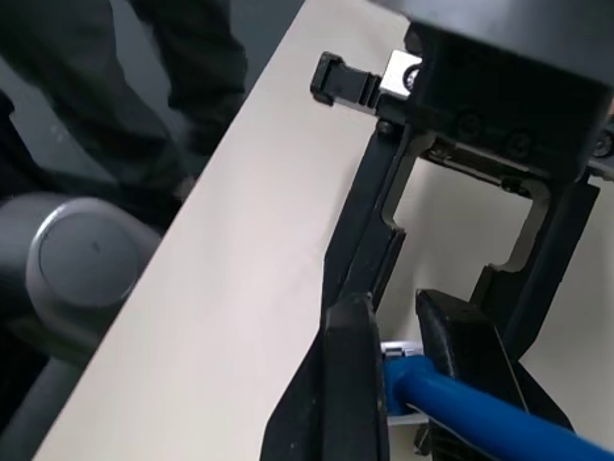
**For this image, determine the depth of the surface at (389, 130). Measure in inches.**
4.7

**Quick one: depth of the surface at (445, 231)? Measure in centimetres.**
16.6

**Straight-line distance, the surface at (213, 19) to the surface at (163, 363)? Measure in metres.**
0.766

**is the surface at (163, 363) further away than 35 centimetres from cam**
No.

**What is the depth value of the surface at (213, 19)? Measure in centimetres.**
82.5

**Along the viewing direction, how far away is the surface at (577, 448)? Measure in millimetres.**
50

